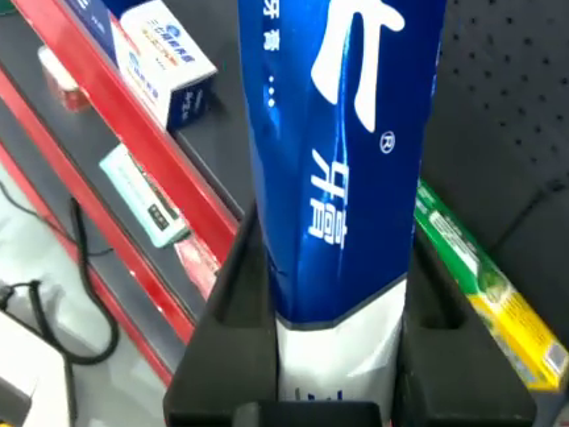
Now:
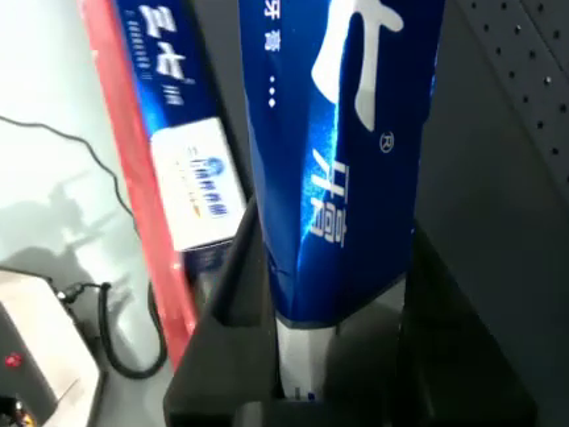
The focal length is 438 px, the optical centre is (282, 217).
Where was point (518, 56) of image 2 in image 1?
out of view
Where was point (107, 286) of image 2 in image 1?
[36, 284]
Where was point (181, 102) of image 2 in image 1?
out of view
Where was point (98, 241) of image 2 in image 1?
[0, 249]
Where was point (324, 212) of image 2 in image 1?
moved
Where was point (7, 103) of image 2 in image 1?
out of view
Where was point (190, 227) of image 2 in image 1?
[173, 73]
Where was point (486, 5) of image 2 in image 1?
out of view
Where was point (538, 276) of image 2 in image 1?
hidden
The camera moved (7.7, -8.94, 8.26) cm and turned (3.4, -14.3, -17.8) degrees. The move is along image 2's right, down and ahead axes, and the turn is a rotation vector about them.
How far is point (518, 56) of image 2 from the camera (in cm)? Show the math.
In image 1: out of view, so can't triangulate
Depth ≈ 35.8 cm
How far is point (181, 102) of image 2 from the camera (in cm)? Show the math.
In image 1: out of view, so can't triangulate
Depth ≈ 24.1 cm
